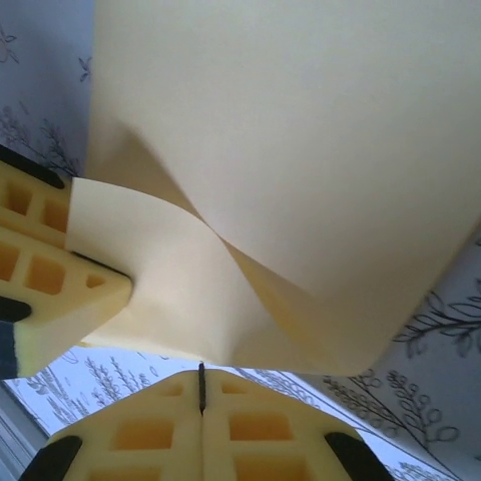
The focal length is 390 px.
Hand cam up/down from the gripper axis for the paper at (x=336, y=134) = Up
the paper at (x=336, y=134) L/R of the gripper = Right
